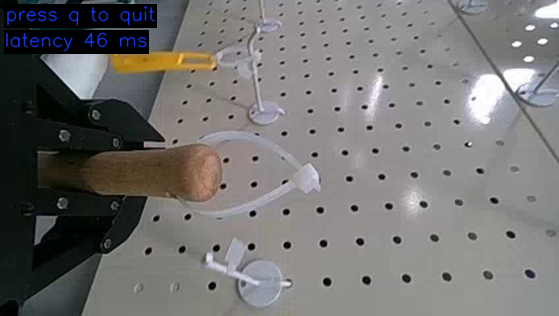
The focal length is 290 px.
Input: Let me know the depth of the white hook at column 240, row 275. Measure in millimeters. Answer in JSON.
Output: {"result_mm": 181}
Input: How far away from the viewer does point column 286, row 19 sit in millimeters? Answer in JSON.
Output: {"result_mm": 418}
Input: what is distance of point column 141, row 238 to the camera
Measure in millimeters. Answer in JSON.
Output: {"result_mm": 243}
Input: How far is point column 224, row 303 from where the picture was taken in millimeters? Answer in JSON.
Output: {"result_mm": 208}
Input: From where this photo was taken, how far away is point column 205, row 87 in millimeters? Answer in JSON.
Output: {"result_mm": 347}
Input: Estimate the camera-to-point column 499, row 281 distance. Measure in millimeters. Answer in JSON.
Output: {"result_mm": 201}
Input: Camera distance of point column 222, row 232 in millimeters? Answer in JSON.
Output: {"result_mm": 240}
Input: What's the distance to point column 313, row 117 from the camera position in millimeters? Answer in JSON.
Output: {"result_mm": 303}
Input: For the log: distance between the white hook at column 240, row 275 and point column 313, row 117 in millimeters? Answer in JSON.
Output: {"result_mm": 180}
